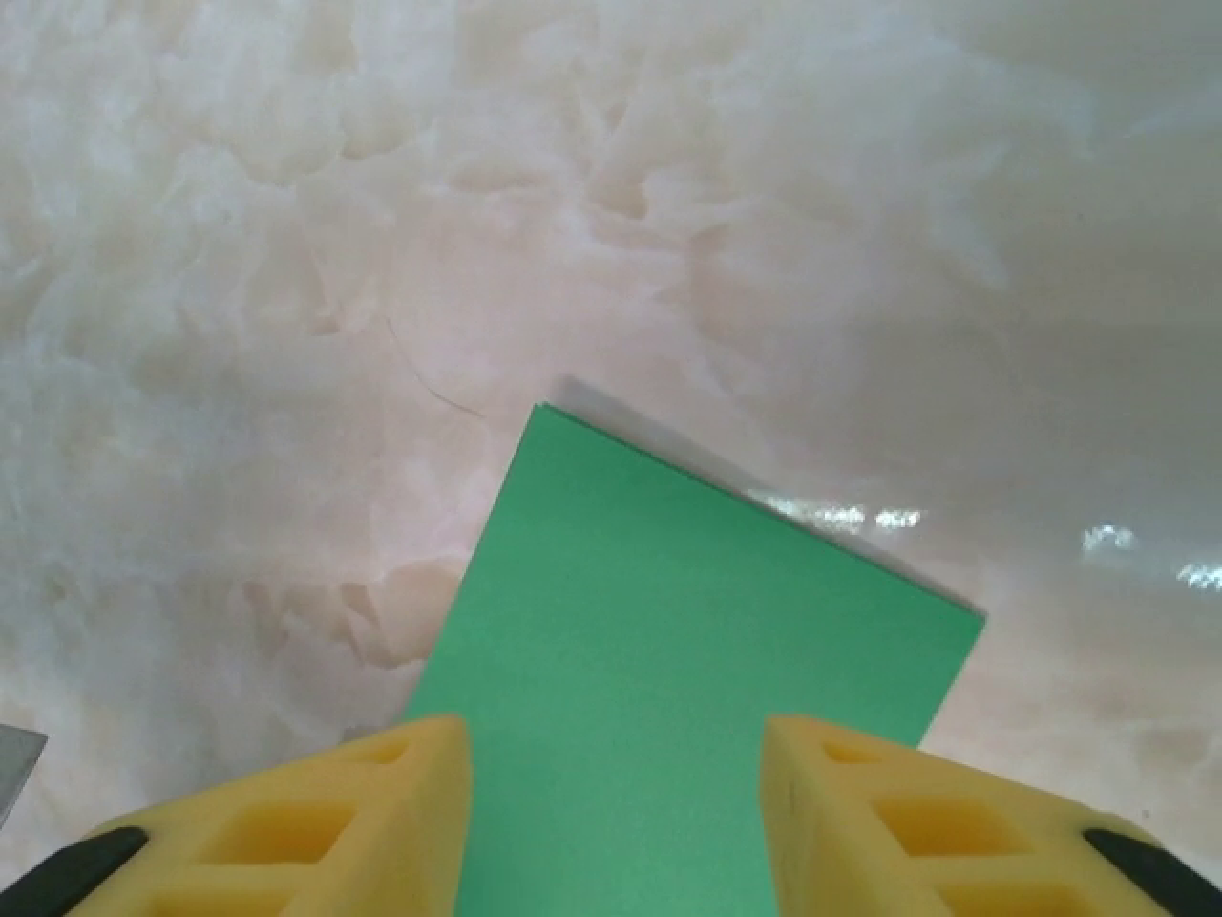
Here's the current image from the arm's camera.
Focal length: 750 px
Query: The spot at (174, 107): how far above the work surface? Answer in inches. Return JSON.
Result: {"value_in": 0.0}
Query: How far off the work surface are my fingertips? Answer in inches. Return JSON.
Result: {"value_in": 2.3}
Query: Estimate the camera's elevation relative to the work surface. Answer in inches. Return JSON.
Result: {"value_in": 5.7}
